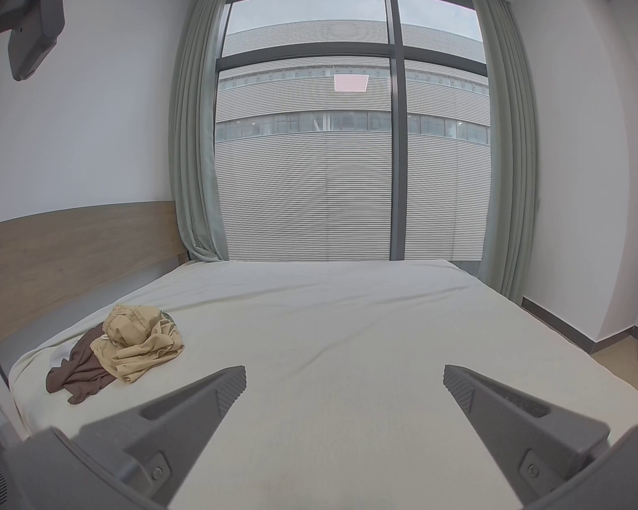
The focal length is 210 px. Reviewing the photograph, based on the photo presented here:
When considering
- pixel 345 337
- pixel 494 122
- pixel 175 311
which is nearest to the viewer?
pixel 345 337

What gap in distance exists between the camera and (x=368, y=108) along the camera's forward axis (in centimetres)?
133.7

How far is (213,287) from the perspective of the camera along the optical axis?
1044 mm

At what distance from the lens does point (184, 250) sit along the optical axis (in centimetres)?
149.6

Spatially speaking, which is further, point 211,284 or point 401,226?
point 401,226

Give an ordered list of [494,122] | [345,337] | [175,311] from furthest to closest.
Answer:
[494,122]
[175,311]
[345,337]

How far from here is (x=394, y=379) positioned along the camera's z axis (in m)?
0.430

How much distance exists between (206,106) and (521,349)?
2.132 m

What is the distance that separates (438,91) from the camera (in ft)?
3.883

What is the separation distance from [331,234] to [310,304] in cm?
81.5

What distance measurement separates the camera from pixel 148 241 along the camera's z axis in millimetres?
1173

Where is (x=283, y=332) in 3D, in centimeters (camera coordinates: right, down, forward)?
(-11.7, 24.5, 65.4)

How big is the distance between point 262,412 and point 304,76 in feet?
6.186

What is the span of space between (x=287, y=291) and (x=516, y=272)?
1.643m

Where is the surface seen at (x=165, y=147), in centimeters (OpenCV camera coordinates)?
(-117.2, -80.0, 133.6)

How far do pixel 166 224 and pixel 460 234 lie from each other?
83.28 inches

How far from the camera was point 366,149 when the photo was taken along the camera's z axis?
141.0 cm

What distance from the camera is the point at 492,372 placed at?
1.235 feet

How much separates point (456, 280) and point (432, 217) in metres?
0.580

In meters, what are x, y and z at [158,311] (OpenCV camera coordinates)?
(-0.536, 0.178, 0.608)

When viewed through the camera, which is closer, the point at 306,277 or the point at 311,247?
the point at 306,277

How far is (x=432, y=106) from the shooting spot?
3.987ft
